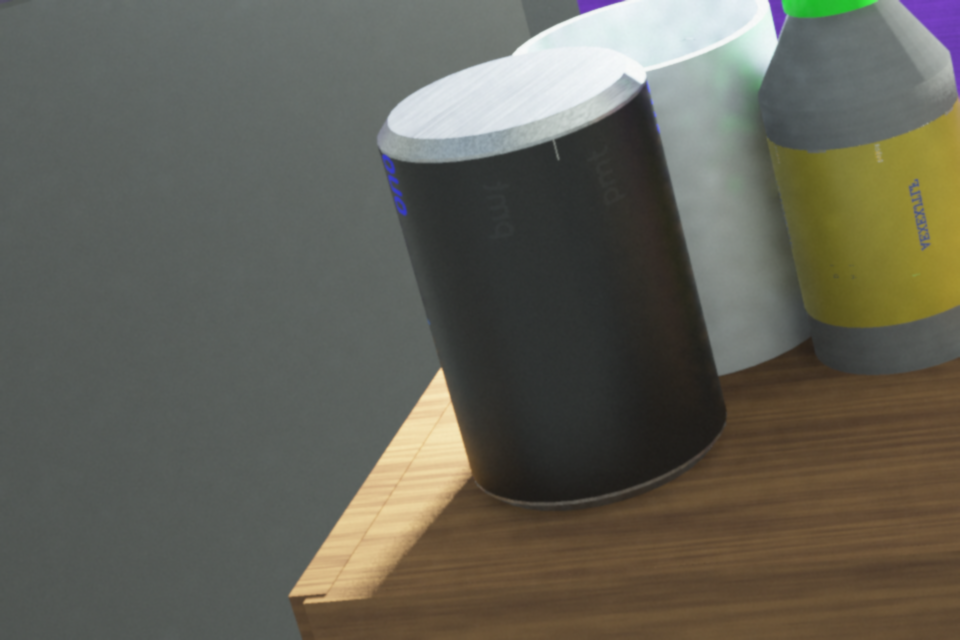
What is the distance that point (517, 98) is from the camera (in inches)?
25.43

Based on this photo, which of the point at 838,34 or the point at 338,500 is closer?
the point at 838,34

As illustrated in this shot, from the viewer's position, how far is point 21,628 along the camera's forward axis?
2.264 meters

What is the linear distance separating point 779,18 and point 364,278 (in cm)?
184.5

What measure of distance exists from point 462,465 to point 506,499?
0.042 meters

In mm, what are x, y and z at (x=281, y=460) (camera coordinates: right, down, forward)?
(-182, 129, 2251)

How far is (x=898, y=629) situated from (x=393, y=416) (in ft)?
5.438

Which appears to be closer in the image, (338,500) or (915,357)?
(915,357)

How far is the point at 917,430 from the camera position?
65.7cm

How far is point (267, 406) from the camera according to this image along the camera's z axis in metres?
2.231

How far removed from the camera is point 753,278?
71.5 cm

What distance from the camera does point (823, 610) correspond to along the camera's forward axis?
611mm

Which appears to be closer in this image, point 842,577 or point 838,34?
point 842,577

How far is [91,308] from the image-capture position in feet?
7.132

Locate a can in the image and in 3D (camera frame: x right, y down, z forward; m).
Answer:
[555, 277], at (0.020, -0.011, 0.635)

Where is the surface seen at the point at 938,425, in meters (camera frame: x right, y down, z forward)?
(0.123, 0.028, 0.657)

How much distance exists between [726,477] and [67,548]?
1.654 metres

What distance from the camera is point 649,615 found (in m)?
0.626
